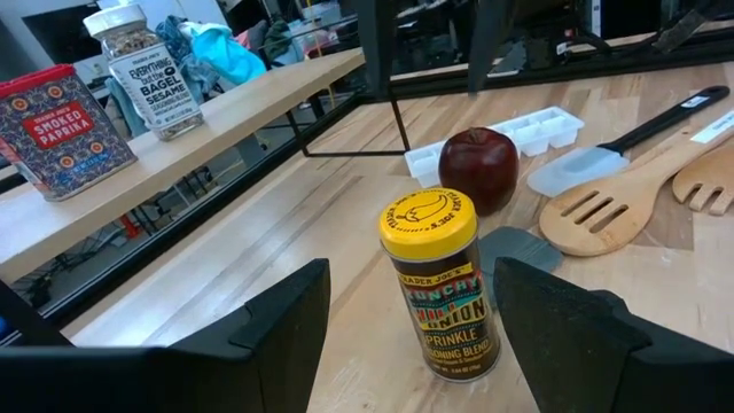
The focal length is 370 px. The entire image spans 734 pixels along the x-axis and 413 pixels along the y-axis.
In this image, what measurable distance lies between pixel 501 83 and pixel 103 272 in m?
0.654

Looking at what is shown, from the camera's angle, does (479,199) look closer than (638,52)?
Yes

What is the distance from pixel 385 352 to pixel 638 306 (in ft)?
0.537

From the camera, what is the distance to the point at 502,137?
32.0 centimetres

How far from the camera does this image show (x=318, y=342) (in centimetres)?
9.0

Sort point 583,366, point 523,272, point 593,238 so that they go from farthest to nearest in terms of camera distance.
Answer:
1. point 593,238
2. point 523,272
3. point 583,366

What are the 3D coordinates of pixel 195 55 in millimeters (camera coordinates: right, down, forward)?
(-619, -550, 1307)

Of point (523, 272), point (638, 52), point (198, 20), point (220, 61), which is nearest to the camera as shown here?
point (523, 272)

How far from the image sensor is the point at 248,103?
39.2 cm

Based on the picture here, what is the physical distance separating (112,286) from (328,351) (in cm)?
35.5

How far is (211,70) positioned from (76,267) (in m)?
2.327

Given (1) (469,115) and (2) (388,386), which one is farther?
(1) (469,115)

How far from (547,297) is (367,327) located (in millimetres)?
224

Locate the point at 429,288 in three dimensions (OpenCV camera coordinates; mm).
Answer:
(30, 39, 187)

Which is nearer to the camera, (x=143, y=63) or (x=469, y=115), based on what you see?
(x=143, y=63)

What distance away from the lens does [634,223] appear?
27.6 cm

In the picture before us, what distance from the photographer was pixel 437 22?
1886mm

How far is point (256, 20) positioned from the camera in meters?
4.087

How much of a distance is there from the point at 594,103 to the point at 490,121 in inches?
5.09

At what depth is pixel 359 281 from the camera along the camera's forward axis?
33.1 centimetres

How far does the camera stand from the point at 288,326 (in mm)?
70

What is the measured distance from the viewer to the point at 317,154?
63.0cm

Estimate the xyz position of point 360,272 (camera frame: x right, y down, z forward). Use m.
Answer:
(-0.009, 0.057, 0.341)
